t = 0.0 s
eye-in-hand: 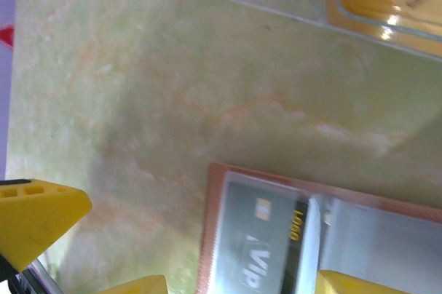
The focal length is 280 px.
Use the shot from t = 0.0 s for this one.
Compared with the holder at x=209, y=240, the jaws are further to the right in the image.
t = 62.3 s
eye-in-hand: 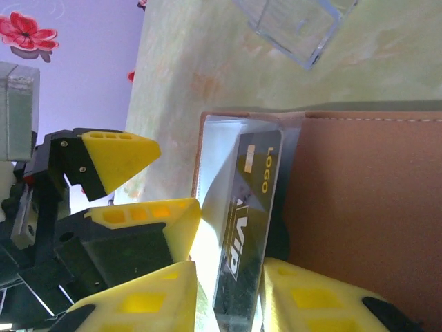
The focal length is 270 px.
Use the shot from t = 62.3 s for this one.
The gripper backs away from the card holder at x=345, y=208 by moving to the left.
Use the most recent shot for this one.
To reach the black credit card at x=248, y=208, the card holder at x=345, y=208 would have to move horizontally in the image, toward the left.
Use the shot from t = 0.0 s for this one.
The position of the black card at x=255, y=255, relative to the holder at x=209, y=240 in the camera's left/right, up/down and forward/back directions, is 1.1 inches to the right, 0.1 inches down and 1.0 inches back.
